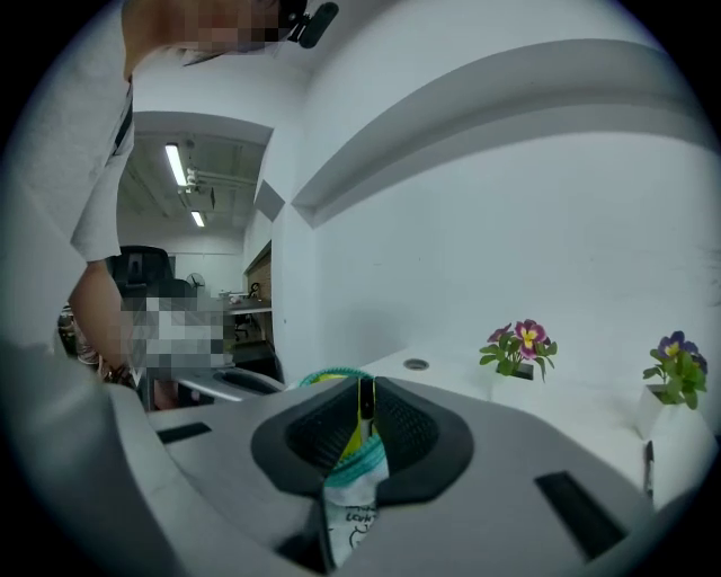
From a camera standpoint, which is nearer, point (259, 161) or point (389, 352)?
point (389, 352)

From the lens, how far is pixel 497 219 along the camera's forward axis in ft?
1.078

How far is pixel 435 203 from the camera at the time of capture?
1.467ft

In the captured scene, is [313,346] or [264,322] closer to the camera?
[313,346]

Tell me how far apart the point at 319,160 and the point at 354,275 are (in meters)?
0.560

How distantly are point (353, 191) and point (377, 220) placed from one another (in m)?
0.244

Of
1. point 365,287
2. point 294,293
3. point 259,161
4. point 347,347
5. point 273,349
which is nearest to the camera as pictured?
point 365,287

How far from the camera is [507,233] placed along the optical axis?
0.315 metres

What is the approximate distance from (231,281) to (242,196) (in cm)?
242.0

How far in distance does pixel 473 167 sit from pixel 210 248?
5646 mm

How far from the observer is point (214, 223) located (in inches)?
143.28

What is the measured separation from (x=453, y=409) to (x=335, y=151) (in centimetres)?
78.7

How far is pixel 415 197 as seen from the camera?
1.629ft

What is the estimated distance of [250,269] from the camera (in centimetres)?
363.3

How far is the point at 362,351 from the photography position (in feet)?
2.397

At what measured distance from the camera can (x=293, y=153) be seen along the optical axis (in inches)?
36.03

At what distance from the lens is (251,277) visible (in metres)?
3.787

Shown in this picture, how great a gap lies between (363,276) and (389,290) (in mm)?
148

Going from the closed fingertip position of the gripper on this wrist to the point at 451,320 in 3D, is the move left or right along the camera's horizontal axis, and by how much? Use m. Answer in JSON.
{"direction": "right", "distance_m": 0.250}

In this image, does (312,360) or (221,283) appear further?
(221,283)

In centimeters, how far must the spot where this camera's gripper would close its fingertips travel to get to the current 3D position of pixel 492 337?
27.7

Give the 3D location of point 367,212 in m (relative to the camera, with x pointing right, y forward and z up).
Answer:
(0.020, 0.661, 0.330)

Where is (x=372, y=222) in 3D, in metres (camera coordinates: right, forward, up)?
(0.037, 0.647, 0.279)

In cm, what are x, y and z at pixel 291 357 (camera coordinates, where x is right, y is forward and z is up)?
(-45.7, 99.7, -41.5)

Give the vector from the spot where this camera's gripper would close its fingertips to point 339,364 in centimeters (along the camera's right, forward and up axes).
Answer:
(-12.0, 77.0, -33.7)

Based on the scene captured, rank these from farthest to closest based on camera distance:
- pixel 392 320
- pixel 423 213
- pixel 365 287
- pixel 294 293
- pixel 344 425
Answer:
pixel 294 293 > pixel 365 287 > pixel 392 320 > pixel 423 213 > pixel 344 425

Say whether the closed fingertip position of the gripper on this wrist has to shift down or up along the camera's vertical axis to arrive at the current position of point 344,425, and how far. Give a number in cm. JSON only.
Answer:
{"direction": "down", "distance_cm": 2.2}
